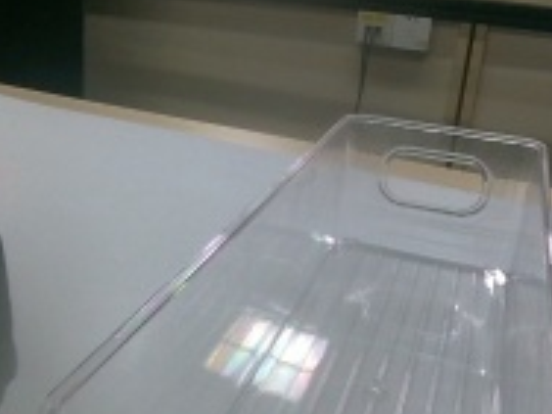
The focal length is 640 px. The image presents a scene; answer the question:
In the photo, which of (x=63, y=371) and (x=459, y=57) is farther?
(x=459, y=57)

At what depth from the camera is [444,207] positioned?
1.107ft

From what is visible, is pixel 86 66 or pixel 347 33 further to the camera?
pixel 86 66

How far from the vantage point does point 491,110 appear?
4.830ft

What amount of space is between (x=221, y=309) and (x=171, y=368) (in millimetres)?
34

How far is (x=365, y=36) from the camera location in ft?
4.856

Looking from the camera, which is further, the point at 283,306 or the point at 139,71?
the point at 139,71

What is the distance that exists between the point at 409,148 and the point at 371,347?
0.113 meters

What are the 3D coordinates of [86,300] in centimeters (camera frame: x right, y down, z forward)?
(-8.7, 4.3, 29.0)

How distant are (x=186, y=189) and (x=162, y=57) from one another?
1358mm

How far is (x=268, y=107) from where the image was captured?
1.646 meters

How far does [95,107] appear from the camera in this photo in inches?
26.49

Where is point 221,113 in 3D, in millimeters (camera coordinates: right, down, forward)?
(-145, -250, 1699)

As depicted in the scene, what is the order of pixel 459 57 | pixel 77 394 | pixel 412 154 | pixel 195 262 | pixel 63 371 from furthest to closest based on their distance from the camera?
pixel 459 57 → pixel 412 154 → pixel 63 371 → pixel 195 262 → pixel 77 394

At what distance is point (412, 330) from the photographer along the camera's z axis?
0.930 feet

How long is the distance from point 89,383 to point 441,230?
9.73 inches

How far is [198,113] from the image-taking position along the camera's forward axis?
1722 millimetres

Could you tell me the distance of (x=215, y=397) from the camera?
213mm

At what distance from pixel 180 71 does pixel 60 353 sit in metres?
1.512

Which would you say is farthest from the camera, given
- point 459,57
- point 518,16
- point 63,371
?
point 459,57

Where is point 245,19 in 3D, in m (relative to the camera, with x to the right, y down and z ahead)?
(-0.077, -0.465, 1.579)

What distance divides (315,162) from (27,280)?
5.86 inches

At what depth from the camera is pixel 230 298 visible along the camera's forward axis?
0.208 m
